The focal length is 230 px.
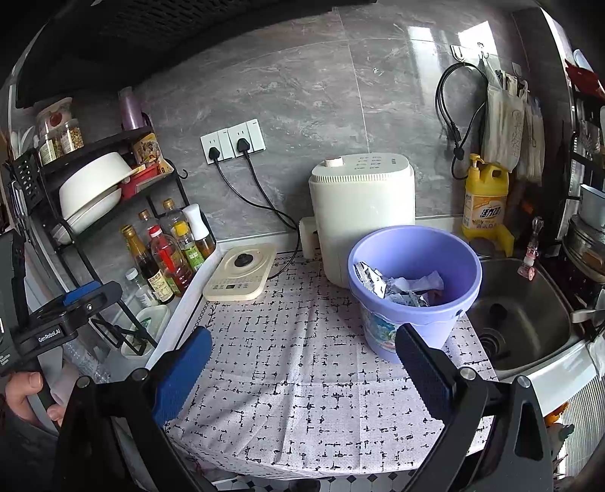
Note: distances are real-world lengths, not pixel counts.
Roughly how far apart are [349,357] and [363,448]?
16.3 cm

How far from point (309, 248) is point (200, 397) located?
1.376 ft

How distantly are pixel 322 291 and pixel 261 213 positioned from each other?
11.80 inches

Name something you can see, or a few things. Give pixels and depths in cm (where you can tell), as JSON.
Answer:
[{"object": "patterned cloth", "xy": [303, 363], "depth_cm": 37.6}, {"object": "steel sink", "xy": [529, 314]}, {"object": "induction cooker", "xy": [242, 276], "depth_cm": 58.3}, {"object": "white basin", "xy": [95, 186]}, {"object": "cream air fryer", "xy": [363, 212], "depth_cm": 37.7}, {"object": "lilac plastic bucket", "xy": [416, 288]}]

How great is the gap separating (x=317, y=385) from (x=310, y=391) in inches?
0.62

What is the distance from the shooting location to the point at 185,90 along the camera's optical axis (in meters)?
0.450

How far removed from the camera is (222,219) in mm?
683

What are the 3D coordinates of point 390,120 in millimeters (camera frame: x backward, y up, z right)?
(-466, 341, 214)

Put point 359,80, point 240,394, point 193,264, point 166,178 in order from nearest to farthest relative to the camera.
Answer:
1. point 240,394
2. point 359,80
3. point 166,178
4. point 193,264

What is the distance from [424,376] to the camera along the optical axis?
3.04 inches

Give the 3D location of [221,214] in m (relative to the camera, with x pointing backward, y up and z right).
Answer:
(-0.674, 0.138, -0.249)

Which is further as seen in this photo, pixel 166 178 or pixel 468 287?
pixel 166 178

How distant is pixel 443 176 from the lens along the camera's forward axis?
20.43 inches

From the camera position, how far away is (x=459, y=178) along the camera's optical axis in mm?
480

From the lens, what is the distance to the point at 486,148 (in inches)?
15.82

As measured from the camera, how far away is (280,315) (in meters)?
0.485

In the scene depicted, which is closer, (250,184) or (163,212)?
(250,184)

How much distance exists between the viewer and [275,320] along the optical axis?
0.477 m
